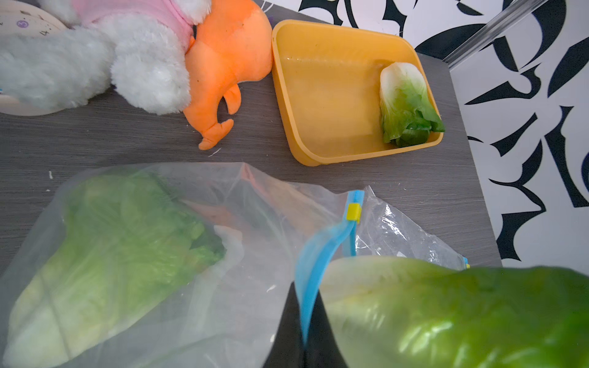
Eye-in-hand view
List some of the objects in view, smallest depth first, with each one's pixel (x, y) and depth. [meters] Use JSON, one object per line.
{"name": "white plush toy", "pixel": [139, 47], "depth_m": 0.210}
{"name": "orange plush toy", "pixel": [232, 46], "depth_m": 0.284}
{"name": "yellow plastic container", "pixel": [326, 77], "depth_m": 0.435}

